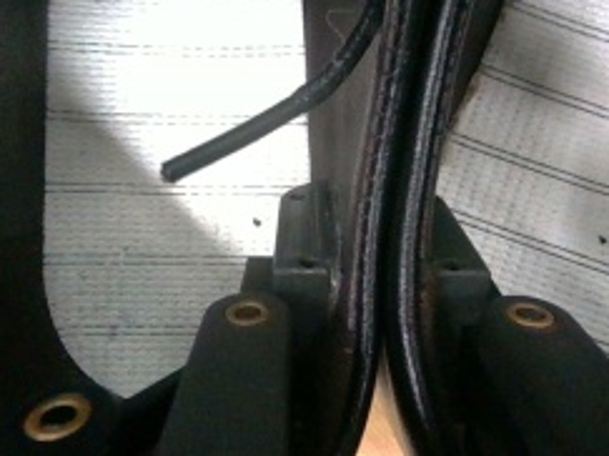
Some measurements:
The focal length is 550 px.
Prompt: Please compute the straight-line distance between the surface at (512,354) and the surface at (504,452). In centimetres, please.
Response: They're about 1.1 cm apart.

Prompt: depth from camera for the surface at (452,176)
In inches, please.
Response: 5.7 in.

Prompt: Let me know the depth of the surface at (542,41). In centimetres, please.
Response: The camera is 13.7 cm from the surface at (542,41).

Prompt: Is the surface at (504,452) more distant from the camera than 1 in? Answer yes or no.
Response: Yes.

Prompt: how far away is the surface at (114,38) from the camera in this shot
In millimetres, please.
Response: About 141 mm.

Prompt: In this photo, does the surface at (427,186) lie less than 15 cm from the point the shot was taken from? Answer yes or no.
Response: Yes.

